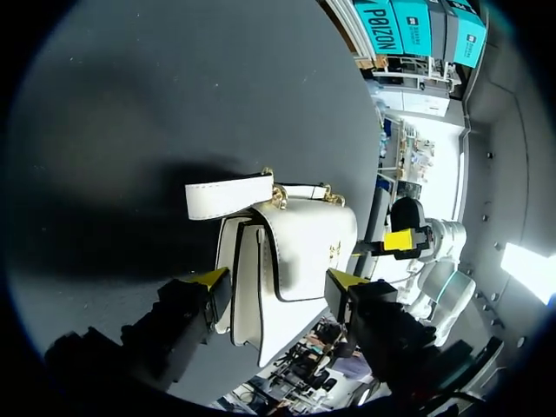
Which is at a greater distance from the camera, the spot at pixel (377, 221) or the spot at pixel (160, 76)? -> spot at pixel (377, 221)
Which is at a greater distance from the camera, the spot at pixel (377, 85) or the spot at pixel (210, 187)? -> spot at pixel (377, 85)
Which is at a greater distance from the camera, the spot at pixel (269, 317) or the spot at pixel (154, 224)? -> spot at pixel (269, 317)
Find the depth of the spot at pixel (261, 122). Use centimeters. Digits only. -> 14.6
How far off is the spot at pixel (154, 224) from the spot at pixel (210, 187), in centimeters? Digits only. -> 4.8
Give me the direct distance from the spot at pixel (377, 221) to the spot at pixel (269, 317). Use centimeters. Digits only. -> 109.5
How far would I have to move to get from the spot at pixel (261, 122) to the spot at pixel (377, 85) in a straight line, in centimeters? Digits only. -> 374.0
